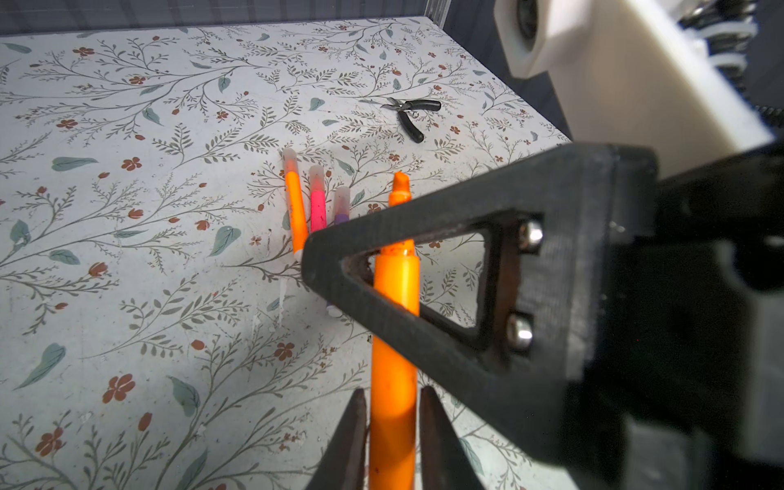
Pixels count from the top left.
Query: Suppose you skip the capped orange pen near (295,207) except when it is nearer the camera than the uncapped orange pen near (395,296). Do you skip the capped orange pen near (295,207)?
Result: Yes
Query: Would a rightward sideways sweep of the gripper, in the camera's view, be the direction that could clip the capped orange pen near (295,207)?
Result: No
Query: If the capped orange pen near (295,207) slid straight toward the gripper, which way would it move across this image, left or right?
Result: Right
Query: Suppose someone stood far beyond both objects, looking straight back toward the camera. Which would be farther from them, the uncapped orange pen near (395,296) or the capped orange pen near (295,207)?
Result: The uncapped orange pen
